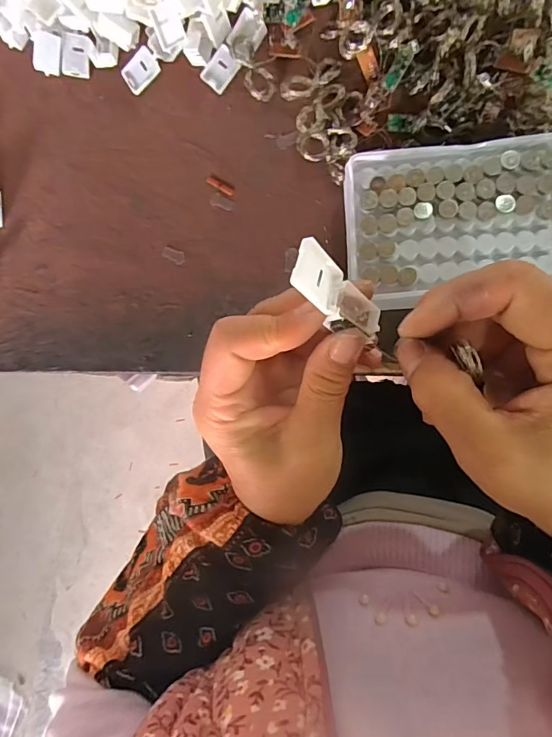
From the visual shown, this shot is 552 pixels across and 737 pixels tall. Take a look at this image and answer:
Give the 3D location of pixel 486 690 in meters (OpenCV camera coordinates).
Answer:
(0.095, 0.145, 0.204)

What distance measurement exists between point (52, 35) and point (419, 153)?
28.1 centimetres

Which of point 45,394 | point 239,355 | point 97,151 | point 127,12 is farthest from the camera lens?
point 45,394

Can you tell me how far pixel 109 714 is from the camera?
0.259 meters

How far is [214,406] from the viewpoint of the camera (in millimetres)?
197

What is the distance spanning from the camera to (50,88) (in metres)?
0.349

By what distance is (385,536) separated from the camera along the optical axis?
36.2 centimetres

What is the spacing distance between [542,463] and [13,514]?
1.345 m

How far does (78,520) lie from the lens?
42.96 inches

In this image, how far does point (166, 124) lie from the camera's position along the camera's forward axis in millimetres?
338

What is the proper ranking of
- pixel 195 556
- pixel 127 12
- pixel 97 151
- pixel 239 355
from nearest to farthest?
pixel 239 355 → pixel 195 556 → pixel 127 12 → pixel 97 151

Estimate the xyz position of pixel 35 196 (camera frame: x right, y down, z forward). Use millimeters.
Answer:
(-188, -134, 354)

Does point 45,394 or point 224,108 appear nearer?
point 224,108

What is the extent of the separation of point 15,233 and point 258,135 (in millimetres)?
205

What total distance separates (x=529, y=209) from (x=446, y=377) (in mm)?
170

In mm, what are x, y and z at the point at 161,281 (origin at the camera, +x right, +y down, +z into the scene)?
(-86, -65, 337)

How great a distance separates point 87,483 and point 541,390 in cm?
112.0

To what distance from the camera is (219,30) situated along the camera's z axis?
321 mm

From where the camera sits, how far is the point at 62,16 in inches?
12.84

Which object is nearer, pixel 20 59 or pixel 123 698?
pixel 123 698

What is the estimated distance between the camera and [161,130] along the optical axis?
338 millimetres

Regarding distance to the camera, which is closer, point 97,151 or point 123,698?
point 123,698

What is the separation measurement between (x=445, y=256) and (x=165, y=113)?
231 millimetres
